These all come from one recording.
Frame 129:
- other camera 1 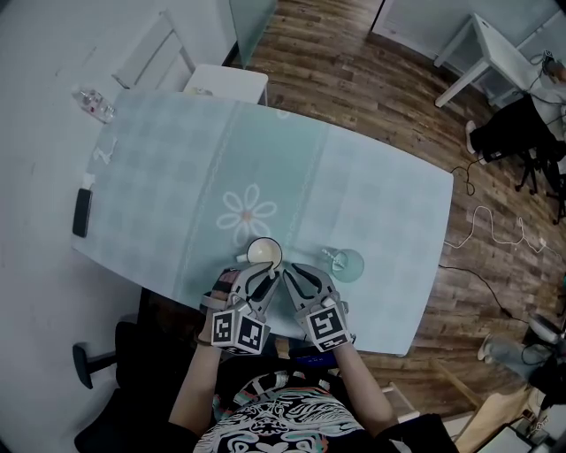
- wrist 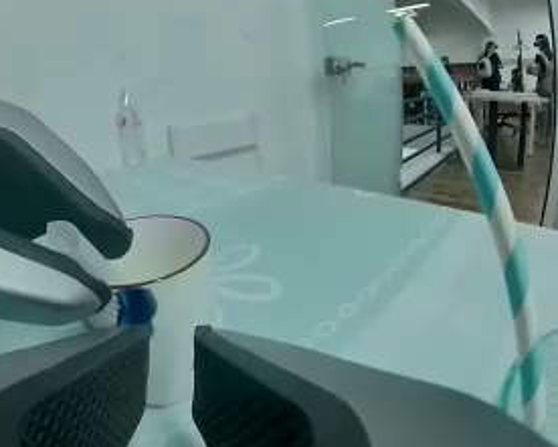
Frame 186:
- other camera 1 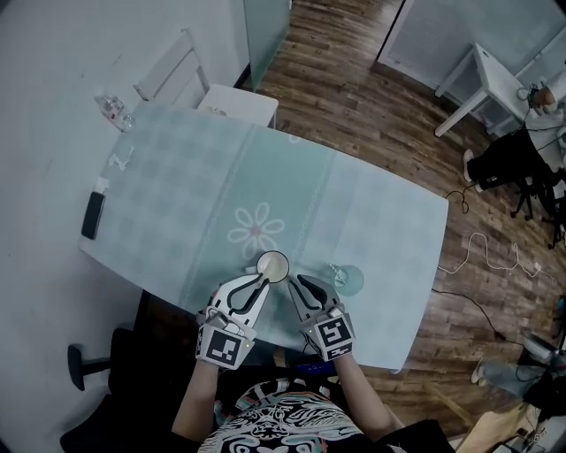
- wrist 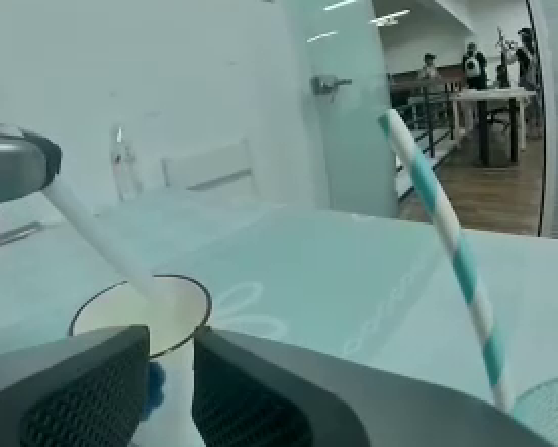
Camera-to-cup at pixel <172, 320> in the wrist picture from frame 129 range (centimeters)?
12.5
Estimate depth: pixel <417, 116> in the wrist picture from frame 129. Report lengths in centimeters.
337.3
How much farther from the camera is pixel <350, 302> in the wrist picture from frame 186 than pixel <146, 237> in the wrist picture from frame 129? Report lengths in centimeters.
12.5
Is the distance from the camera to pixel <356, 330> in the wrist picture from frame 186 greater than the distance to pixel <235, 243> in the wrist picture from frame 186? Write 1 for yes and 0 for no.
0
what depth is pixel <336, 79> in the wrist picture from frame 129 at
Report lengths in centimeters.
120.0
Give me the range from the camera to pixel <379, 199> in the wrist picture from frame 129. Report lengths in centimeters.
43.8
